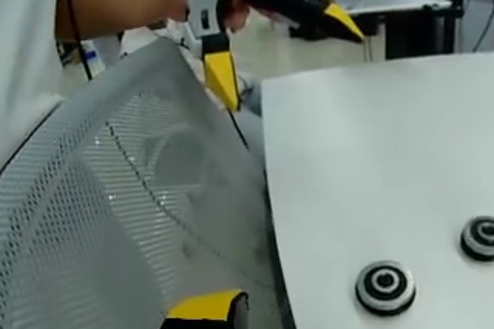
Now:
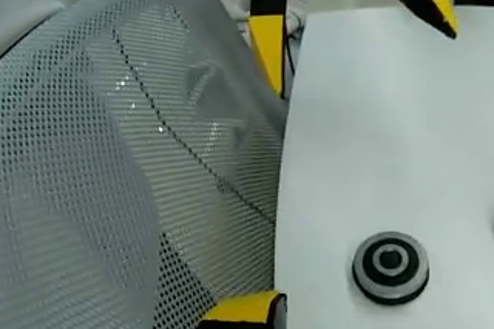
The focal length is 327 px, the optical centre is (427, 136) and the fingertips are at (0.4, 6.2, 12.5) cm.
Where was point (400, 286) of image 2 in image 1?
[395, 299]
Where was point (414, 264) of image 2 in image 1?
[403, 282]
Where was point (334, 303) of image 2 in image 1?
[342, 318]
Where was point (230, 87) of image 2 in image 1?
[206, 148]
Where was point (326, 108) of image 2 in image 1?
[297, 162]
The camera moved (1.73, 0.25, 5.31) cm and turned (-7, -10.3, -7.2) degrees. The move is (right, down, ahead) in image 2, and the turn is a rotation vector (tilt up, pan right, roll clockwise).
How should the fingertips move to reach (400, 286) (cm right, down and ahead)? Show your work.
In image 1: (395, 299)
Lens distortion: too large to triangulate
Estimated depth ≈ 15.9 cm
Right of the camera ≈ -1.4 cm
Down from the camera ≈ 7.9 cm
From the fingertips = (right, down, depth) - fingertips = (-1.4, 7.9, 15.9) - (0.4, 6.2, 12.5) = (-1.8, 1.7, 3.4) cm
Between the fingers? no
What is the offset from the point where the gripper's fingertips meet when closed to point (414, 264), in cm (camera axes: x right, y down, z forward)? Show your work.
In image 1: (403, 282)
Lens distortion: too large to triangulate
Estimated depth ≈ 16.9 cm
Right of the camera ≈ -0.7 cm
Down from the camera ≈ 7.0 cm
From the fingertips = (right, down, depth) - fingertips = (-0.7, 7.0, 16.9) - (0.4, 6.2, 12.5) = (-1.1, 0.8, 4.4) cm
Between the fingers? no
